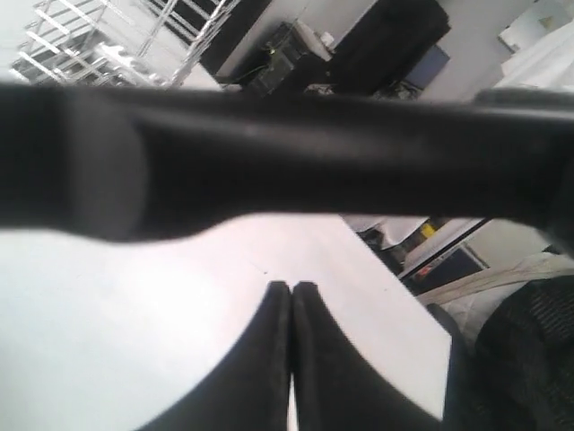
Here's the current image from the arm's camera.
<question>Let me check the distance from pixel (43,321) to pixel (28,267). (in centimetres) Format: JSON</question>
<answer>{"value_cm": 3.5}</answer>
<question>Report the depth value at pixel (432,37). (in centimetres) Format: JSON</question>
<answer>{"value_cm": 347.3}</answer>
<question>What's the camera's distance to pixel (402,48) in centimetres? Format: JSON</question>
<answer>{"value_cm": 350.1}</answer>
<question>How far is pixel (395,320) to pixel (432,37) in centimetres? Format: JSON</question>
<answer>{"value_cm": 344.5}</answer>
